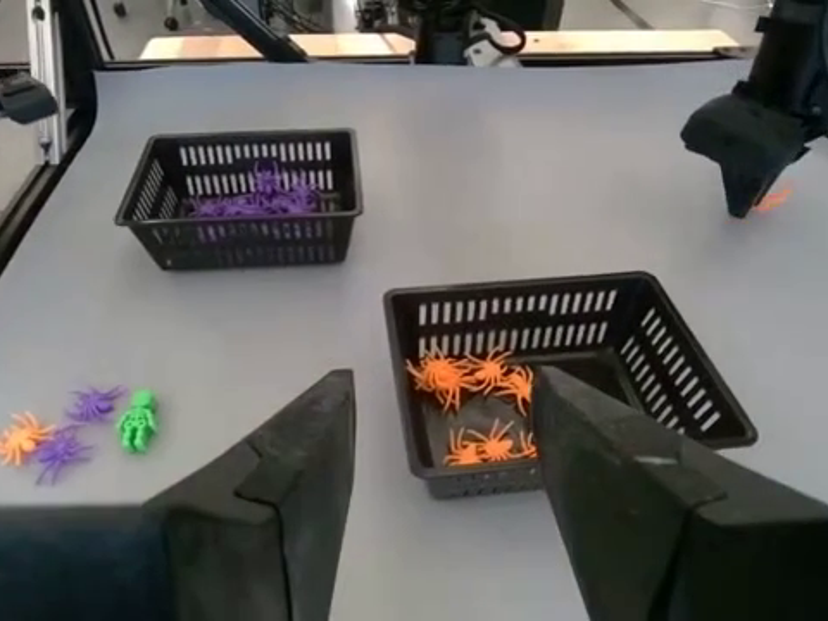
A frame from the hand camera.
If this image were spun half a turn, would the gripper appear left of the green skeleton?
Yes
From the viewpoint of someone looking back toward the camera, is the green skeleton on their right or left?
Right
